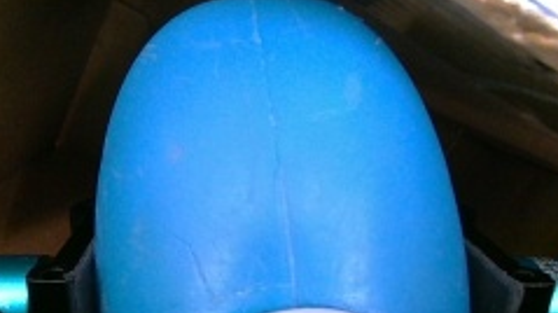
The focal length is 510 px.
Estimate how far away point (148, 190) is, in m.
0.081
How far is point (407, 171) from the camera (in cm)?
8.0
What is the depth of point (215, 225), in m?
0.076
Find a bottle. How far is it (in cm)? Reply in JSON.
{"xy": [281, 253], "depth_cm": 7.4}
